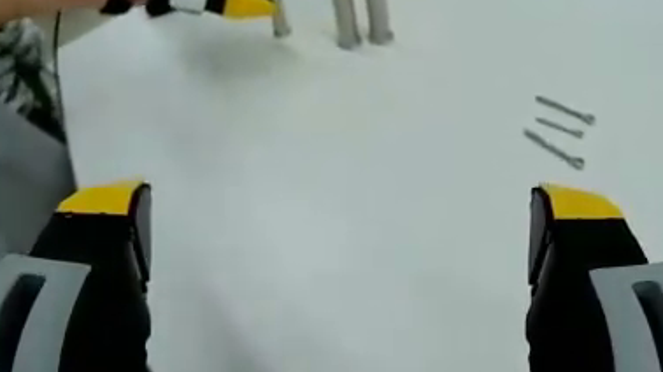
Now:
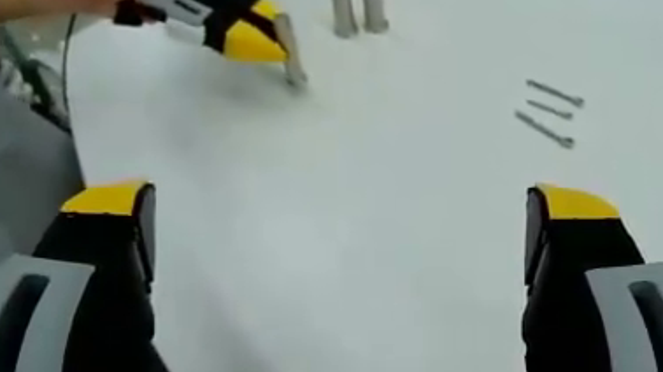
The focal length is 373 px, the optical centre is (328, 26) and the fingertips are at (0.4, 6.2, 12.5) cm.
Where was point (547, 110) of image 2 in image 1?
[557, 128]
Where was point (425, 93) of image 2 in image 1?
[430, 108]
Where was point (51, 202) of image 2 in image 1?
[46, 209]
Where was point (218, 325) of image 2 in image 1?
[215, 324]
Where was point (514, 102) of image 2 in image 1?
[523, 121]
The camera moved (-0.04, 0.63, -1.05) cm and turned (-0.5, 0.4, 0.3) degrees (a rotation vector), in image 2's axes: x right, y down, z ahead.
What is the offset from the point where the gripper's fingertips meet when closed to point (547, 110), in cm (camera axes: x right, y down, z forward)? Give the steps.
In image 1: (557, 128)
Lens distortion: too large to triangulate
Estimated depth ≈ 24.1 cm
Right of the camera ≈ 16.5 cm
Down from the camera ≈ 6.3 cm
Offset = (right, down, depth) - fingertips = (16.5, 6.3, 24.1) - (0.4, 6.2, 12.5) = (16.1, 0.1, 11.6) cm
Between the fingers? no
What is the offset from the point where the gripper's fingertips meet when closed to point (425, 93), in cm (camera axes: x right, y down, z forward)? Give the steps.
In image 1: (430, 108)
Lens distortion: too large to triangulate
Estimated depth ≈ 28.6 cm
Right of the camera ≈ 7.7 cm
Down from the camera ≈ 5.3 cm
Offset = (right, down, depth) - fingertips = (7.7, 5.3, 28.6) - (0.4, 6.2, 12.5) = (7.3, -0.9, 16.1) cm
Between the fingers? no
